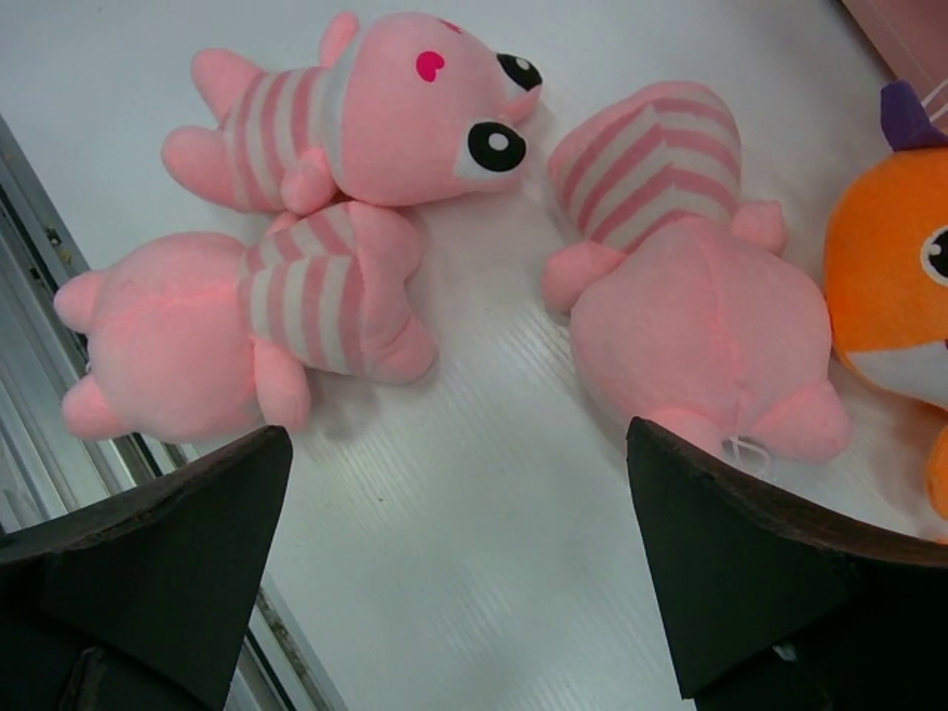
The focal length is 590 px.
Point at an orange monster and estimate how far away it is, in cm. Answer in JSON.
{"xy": [886, 236], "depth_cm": 23.1}
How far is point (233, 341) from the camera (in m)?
0.290
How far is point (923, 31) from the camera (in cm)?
29.6
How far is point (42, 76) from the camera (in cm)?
43.6
